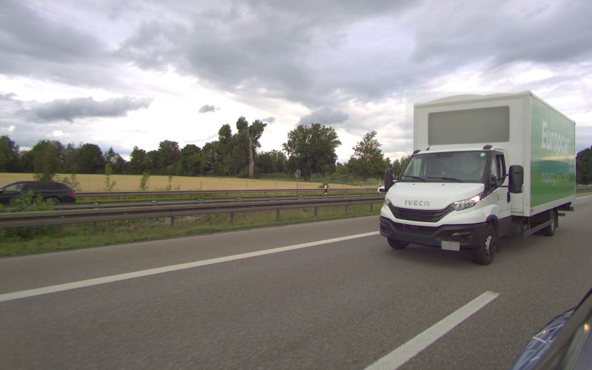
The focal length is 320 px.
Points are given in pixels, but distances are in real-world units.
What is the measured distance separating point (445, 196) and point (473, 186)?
51 centimetres

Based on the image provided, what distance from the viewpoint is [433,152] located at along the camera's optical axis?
7453 mm

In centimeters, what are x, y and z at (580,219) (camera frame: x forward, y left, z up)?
(1287, -1127, -132)

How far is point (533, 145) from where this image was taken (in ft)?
22.0

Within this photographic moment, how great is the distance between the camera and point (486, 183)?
19.7 feet

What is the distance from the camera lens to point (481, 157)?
7.42 metres

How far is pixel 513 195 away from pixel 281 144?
73.2 meters

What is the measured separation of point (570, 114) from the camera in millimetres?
9544

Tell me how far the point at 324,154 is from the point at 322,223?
209 ft

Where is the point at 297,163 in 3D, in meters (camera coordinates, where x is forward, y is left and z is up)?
(75.96, -0.38, 4.84)

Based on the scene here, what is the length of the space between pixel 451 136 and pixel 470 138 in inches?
18.3

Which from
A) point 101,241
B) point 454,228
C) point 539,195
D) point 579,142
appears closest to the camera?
point 454,228

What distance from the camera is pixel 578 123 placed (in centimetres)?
1045

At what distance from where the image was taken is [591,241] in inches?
319

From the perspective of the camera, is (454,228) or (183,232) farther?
(183,232)

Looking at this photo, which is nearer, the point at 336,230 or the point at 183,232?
the point at 183,232

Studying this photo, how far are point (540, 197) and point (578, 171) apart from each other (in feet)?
16.5

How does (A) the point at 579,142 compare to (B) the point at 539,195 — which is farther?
(A) the point at 579,142

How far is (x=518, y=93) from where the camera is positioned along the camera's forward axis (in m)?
6.91

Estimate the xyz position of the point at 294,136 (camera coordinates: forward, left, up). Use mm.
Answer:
(75791, 451, 11253)

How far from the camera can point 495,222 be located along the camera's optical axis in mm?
6055

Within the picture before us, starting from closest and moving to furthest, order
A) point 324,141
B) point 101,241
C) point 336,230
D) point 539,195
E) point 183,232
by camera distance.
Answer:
1. point 539,195
2. point 101,241
3. point 183,232
4. point 336,230
5. point 324,141

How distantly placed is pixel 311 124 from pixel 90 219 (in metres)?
72.7
